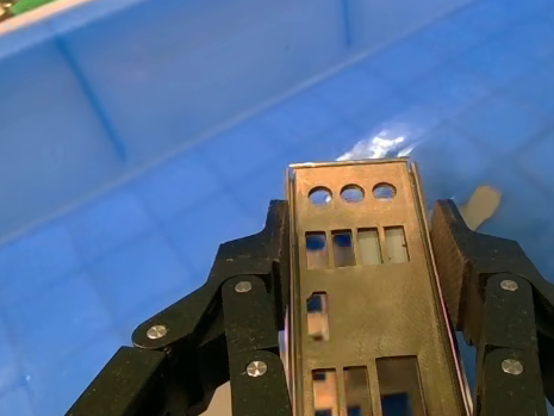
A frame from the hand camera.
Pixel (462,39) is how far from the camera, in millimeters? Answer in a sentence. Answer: From where the picture was taken, pixel (462,39) is about 301 millimeters away.
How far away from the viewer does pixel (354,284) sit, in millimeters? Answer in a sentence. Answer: The range from the camera to pixel (354,284) is 156 millimeters.
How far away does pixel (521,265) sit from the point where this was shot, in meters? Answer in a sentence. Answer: Seen from the camera, pixel (521,265) lies at a depth of 0.125 meters.
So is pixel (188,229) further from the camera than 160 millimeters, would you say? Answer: Yes.
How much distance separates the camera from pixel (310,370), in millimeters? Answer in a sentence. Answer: In camera coordinates, pixel (310,370) has a depth of 142 millimeters.
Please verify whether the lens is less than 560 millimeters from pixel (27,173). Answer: Yes.
